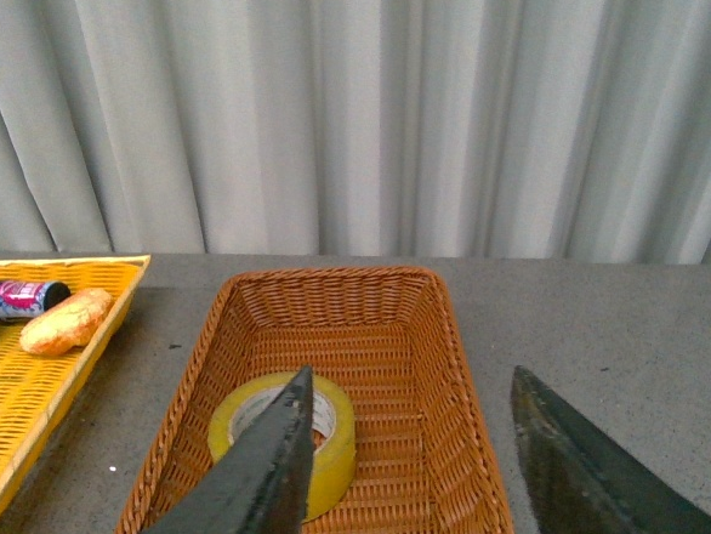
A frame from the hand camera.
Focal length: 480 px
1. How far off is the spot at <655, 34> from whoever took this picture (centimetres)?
56.3 cm
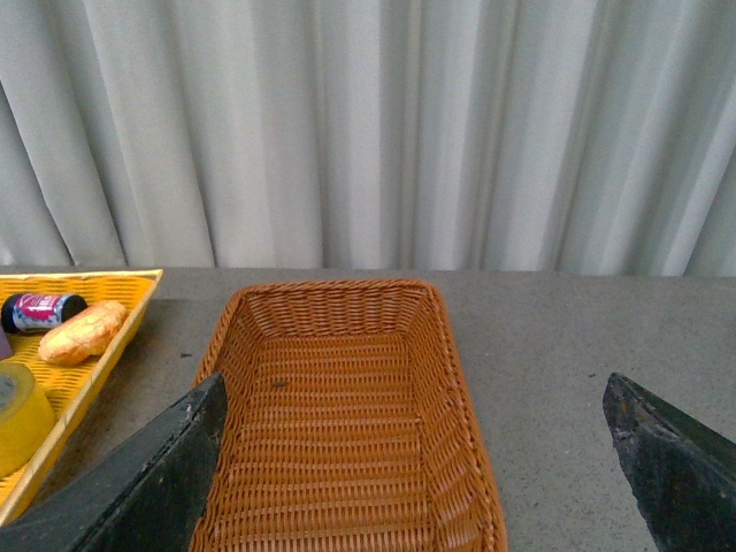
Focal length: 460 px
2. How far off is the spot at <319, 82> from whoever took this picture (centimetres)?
60.0 cm
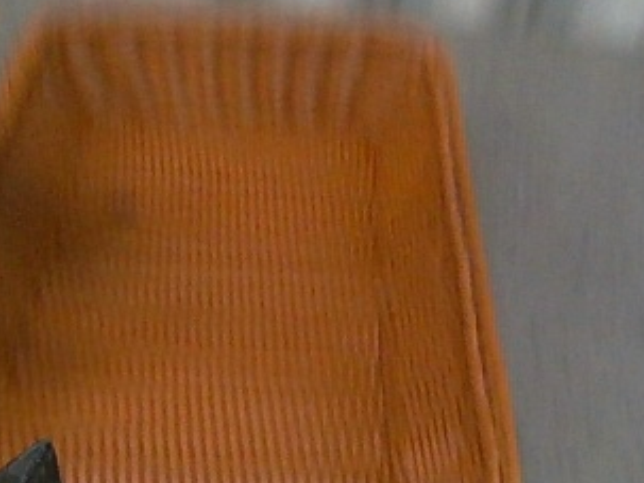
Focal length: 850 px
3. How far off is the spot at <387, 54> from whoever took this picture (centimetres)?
50.9 cm
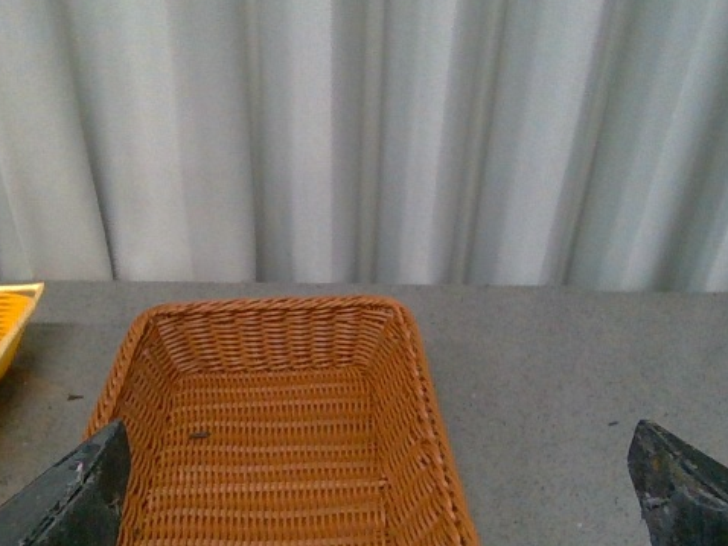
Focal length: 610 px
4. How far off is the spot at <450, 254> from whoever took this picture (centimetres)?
73.7 cm
